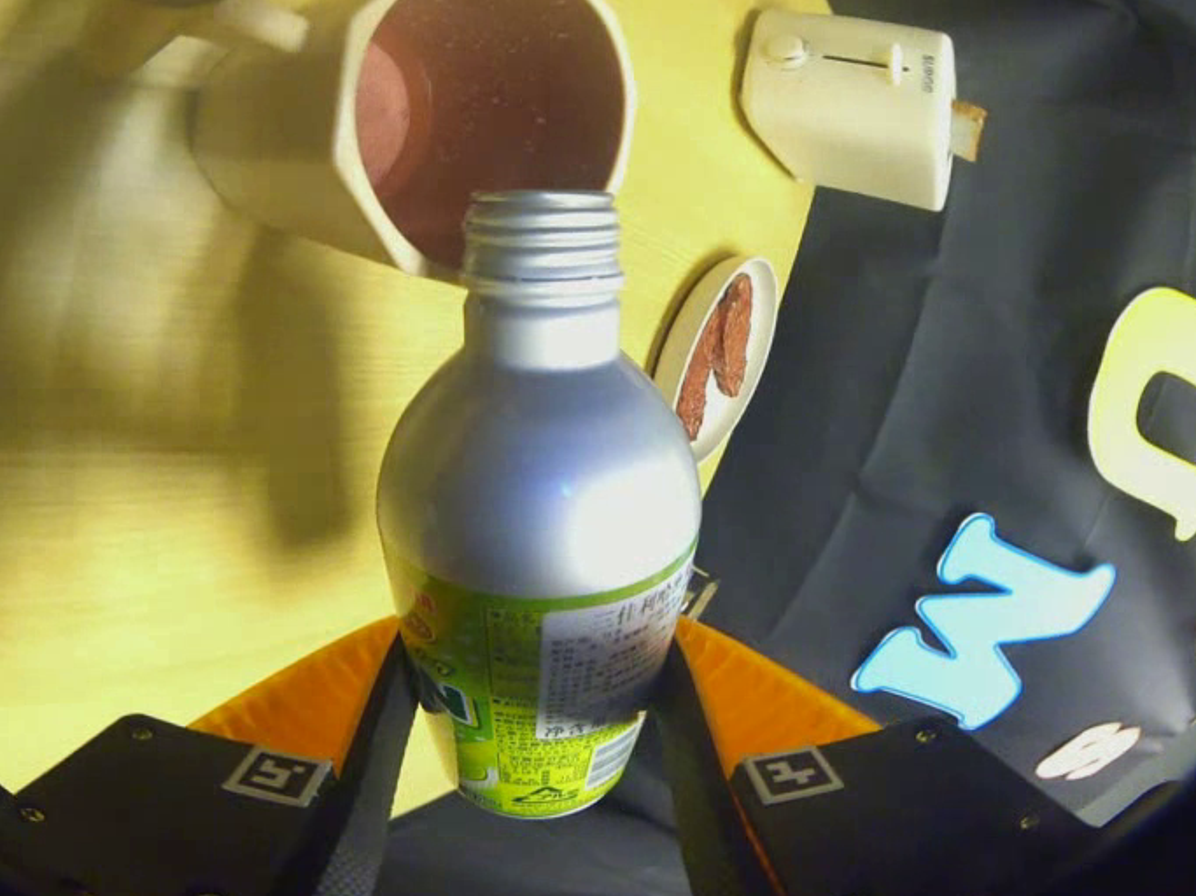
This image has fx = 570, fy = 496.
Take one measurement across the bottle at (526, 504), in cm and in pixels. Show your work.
Physical span ≈ 5.8 cm
Opposite edges: (382, 536), (697, 468)
Span in the image = sqrt((697 - 382)^2 + (536 - 468)^2) = 322 px
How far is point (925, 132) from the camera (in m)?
0.276
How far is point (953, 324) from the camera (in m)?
0.563
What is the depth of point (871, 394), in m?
0.627
